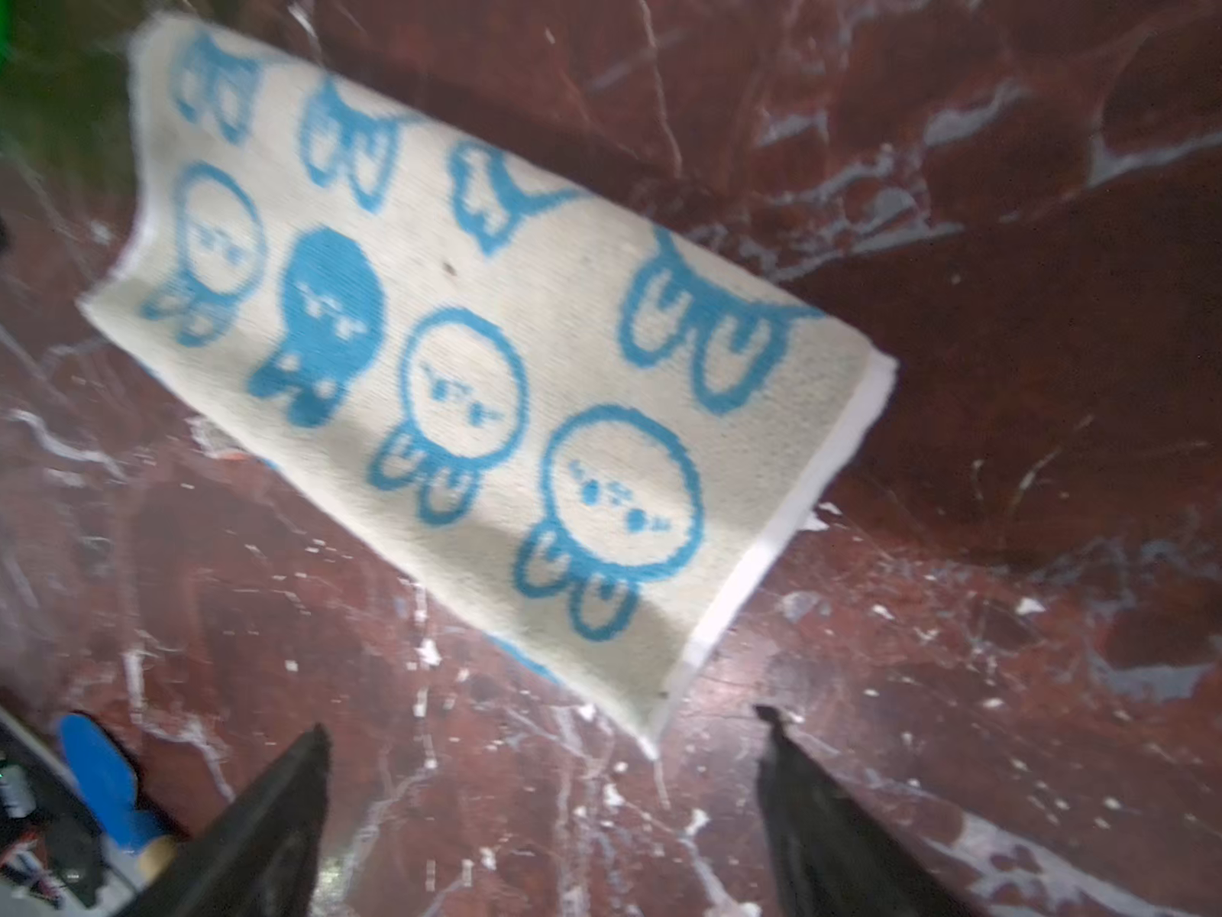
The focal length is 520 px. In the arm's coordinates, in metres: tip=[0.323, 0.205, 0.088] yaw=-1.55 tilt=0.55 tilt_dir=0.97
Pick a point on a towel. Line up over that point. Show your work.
Towel: pixel (578, 418)
Where the gripper would land: (626, 618)
Error right in the picture ~ -0.015 m
Error up in the picture ~ 0.052 m
Picture right, in the arm's axes = (cos(yaw), sin(yaw)) = (cos(-1.55), sin(-1.55)) = (0.021, -1.000)
Picture up, in the arm's axes = (-sin(yaw), cos(yaw)) = (1.000, 0.021)
Move = error right * picture right + error up * picture up = -0.015 * (0.021, -1.000) + 0.052 * (1.000, 0.021) = (0.052, 0.016) m
New position = tip + move = (0.323, 0.205) + (0.052, 0.016) = (0.375, 0.221) m
Length of the move = sqrt(0.052**2 + 0.016**2) = 0.054 m
Lined up already (within 0.02 m)? 0.054 >= 0.02, so no
